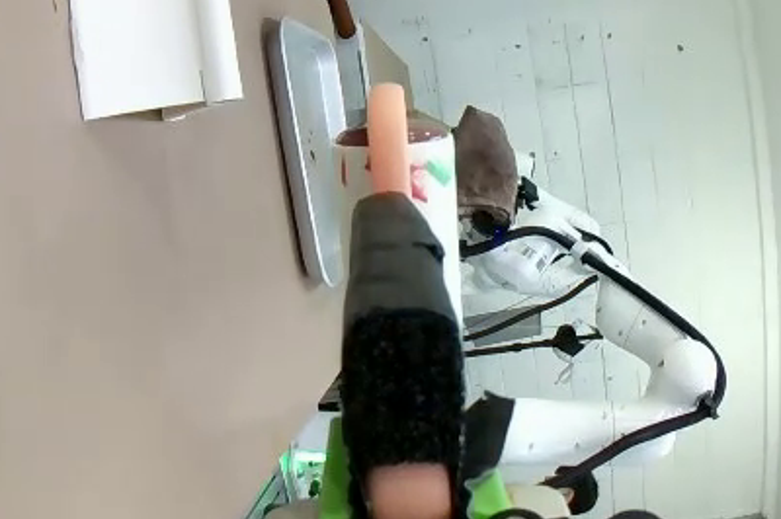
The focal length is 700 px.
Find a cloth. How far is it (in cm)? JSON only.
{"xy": [487, 178], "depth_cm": 108.3}
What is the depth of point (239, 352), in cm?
65.8
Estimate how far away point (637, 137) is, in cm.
411.8
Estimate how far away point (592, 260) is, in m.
1.338
